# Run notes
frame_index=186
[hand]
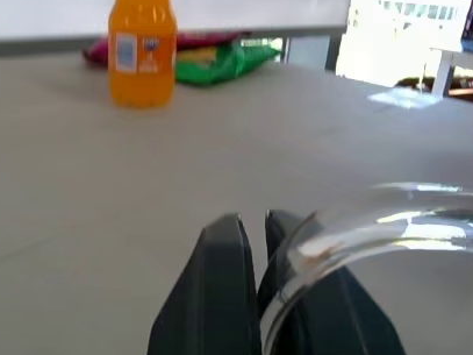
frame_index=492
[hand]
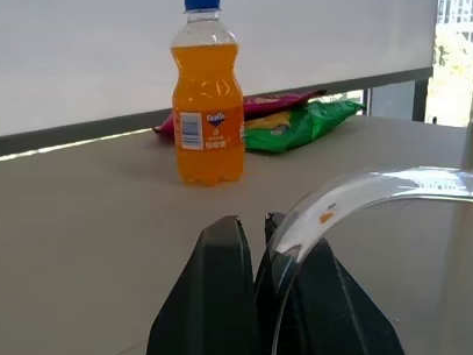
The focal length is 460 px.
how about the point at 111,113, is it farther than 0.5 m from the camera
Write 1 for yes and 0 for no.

1

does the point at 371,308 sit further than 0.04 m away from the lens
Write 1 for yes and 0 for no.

1

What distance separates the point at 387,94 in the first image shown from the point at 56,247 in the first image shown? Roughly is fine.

That's roughly 0.50 m.

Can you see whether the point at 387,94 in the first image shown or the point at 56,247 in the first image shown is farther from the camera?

The point at 387,94 in the first image shown is further away.

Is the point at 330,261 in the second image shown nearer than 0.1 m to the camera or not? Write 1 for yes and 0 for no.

1

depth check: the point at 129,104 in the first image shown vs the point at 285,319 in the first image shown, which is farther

the point at 129,104 in the first image shown

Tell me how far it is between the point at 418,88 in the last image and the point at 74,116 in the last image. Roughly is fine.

I'd say 0.89 m.

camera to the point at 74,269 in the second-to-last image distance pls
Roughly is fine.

Somewhere near 0.19 m.

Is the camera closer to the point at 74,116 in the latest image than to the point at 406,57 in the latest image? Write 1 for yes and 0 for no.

1

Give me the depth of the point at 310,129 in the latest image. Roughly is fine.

It's 0.54 m away.

